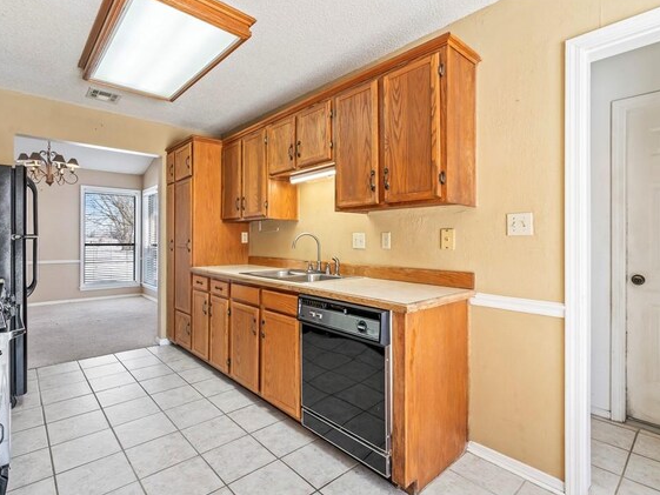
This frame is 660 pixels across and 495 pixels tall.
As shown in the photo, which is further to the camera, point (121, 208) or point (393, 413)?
point (121, 208)

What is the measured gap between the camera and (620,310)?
96.7 inches

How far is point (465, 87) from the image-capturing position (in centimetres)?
198

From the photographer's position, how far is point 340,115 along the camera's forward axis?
7.74 feet

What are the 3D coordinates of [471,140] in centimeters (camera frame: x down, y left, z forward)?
(-59, -77, 203)

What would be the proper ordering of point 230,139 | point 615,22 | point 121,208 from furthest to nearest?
point 121,208 → point 230,139 → point 615,22

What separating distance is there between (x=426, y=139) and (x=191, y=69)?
1703mm

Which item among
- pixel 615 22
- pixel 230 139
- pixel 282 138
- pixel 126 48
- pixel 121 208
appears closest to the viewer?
pixel 615 22

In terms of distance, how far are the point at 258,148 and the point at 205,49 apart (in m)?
1.04

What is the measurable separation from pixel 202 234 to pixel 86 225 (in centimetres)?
461

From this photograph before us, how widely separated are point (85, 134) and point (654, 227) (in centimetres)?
457

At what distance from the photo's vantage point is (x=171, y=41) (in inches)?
83.2

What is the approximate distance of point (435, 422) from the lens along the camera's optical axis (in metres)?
1.82

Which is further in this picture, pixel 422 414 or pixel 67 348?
pixel 67 348

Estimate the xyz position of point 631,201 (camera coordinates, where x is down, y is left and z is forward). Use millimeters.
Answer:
(-295, -1927, 2419)

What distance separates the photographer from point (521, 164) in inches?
75.0

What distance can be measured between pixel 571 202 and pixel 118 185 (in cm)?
760

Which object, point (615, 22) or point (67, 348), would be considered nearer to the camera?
point (615, 22)

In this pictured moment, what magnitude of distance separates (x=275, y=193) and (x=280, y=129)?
21.2 inches

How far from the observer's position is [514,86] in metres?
1.93

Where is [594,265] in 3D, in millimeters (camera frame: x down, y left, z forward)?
(120, -1792, 2547)

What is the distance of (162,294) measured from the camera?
13.1 feet

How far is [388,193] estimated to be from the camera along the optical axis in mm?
2103
